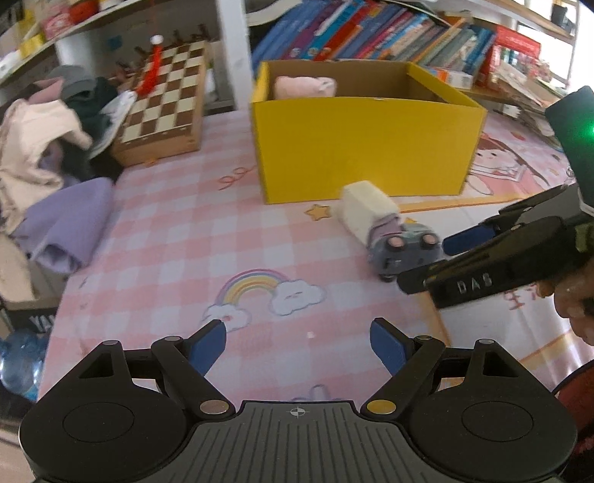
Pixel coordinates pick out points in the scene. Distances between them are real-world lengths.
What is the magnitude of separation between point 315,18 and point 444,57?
33.1 cm

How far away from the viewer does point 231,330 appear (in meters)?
0.212

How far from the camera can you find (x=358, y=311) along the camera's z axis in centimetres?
21.9

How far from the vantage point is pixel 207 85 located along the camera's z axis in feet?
1.764

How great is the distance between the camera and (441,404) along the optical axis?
0.178ft

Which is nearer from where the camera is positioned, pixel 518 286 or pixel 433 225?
pixel 518 286

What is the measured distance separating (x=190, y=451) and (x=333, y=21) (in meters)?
0.680

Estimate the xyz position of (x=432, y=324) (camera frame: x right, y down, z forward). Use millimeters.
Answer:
(109, 66, 204)

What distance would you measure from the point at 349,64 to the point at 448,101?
6.69 inches

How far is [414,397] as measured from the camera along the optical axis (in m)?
0.061

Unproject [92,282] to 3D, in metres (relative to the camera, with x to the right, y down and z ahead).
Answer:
(-0.222, 0.041, 0.250)

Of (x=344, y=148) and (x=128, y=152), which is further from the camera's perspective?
(x=128, y=152)

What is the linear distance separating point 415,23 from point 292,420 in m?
0.739

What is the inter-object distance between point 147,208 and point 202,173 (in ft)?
0.293

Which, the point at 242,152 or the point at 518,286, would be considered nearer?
the point at 518,286

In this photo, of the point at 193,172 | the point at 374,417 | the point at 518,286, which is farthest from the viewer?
the point at 193,172

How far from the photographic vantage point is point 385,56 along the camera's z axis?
1.776 ft

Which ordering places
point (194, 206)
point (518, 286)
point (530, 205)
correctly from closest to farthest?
point (518, 286) → point (530, 205) → point (194, 206)

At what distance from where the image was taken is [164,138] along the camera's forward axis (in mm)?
376

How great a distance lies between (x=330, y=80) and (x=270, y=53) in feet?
0.936

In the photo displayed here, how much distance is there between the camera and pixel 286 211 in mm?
304

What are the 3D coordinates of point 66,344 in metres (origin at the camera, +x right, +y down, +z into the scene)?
(-0.228, 0.098, 0.198)

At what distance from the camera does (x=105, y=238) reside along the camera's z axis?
0.965ft
